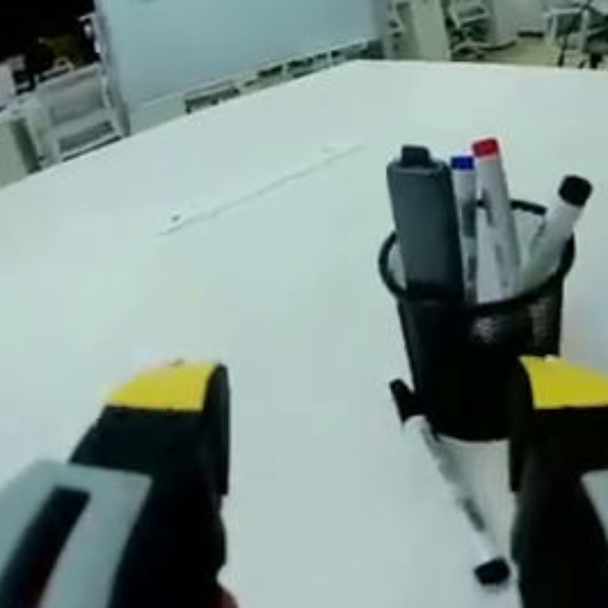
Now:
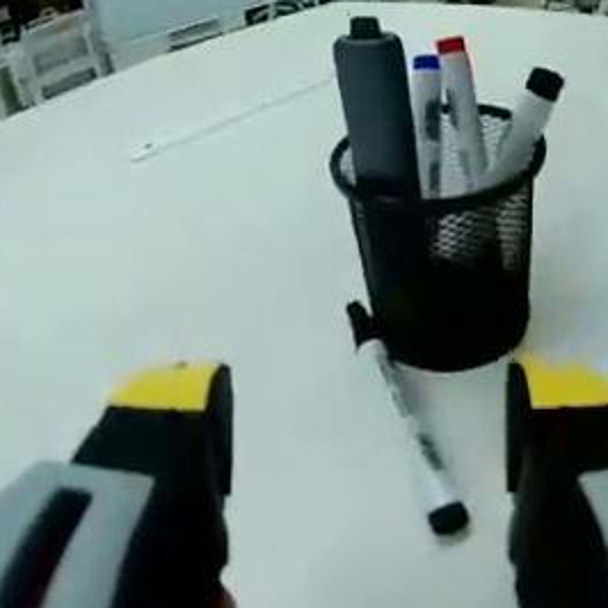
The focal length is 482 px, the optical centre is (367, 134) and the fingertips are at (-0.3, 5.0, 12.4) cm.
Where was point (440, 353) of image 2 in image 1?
[478, 425]
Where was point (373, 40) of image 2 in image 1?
[423, 169]
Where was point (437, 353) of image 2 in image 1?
[476, 425]
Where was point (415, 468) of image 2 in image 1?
[459, 528]
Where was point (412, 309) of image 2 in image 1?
[453, 387]
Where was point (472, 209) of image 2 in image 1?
[508, 307]
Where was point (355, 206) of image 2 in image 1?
[401, 302]
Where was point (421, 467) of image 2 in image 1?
[465, 528]
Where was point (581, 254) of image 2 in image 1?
[596, 319]
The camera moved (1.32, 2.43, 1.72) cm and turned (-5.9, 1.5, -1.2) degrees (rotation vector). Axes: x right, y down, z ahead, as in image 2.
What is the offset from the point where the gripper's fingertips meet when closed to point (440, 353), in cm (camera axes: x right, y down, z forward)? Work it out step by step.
Same point in image 1: (478, 425)
Lens distortion: too large to triangulate
Depth by eye ≈ 19.6 cm
Right of the camera ≈ 3.2 cm
Down from the camera ≈ 9.7 cm
From the fingertips = (right, down, depth) − fingertips = (3.2, 9.7, 19.6) − (-0.3, 5.0, 12.4) = (3.5, 4.7, 7.2) cm
Between the fingers? no
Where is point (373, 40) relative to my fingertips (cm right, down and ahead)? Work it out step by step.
Same point in image 1: (423, 169)
Lens distortion: small
Without the rotation = (423, 169) rotated by (5.9, -1.5, 1.2) degrees = (410, 120)
Shift in y = 120 − 40 = 80 px
Pixels from centre = 120 − 134 = -14 px
Depth = (focal length × move down − pixels from centre × move ahead) ÷ shift = (482 × 2.43 − (-14) × 1.72) ÷ 80 = (1171.26 − (-24.08)) ÷ 80 = 1195.34 ÷ 80 = 14.9 cm
Right of the camera = (x − centre x) × depth ÷ focal length = (373 − 367) × 14.9 ÷ 482 = 0.2 cm
Down from the camera = (y − centre y) × depth ÷ focal length = (40 − 134) × 14.9 ÷ 482 = -2.9 cm
From the fingertips = (right, down, depth) − fingertips = (0.2, -2.9, 14.9) − (-0.3, 5.0, 12.4) = (0.5, -7.9, 2.5) cm
Between the fingers? no
